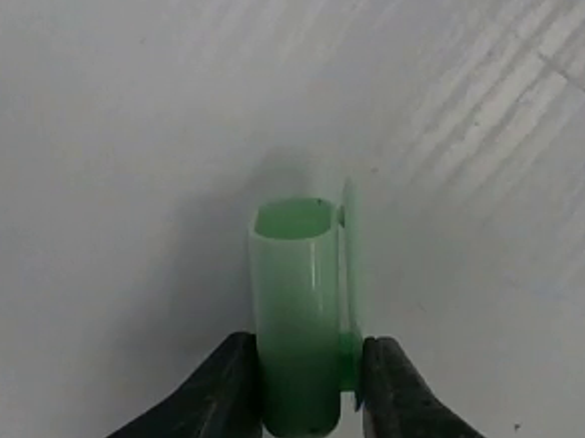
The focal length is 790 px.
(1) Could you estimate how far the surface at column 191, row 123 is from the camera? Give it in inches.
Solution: 5.5 inches
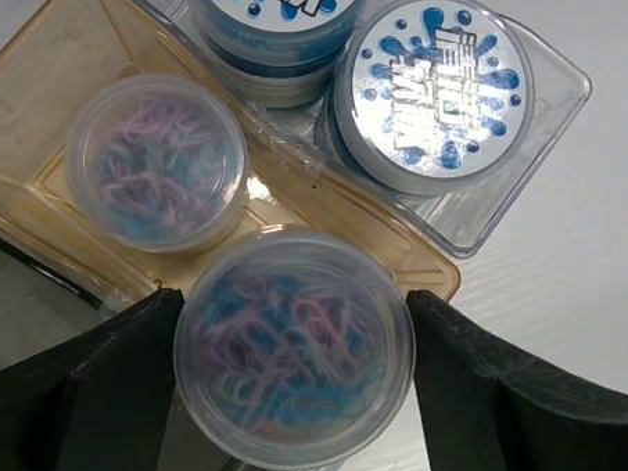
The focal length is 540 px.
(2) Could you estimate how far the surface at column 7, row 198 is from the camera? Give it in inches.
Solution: 7.6 inches
